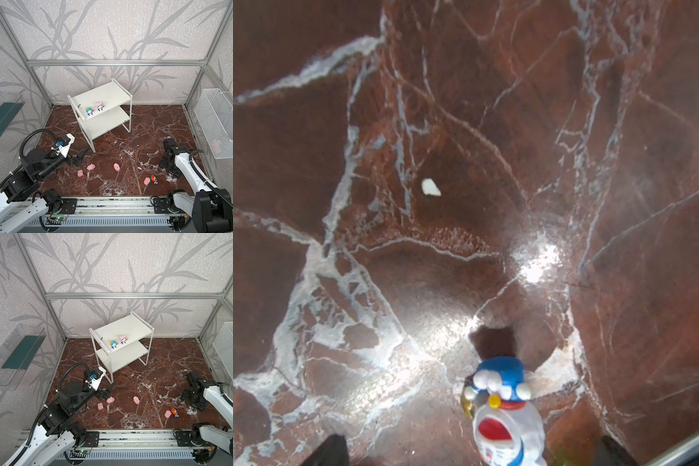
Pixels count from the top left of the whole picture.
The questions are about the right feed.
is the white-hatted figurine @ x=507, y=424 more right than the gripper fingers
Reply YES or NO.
YES
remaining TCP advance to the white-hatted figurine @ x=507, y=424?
Around 0.9in
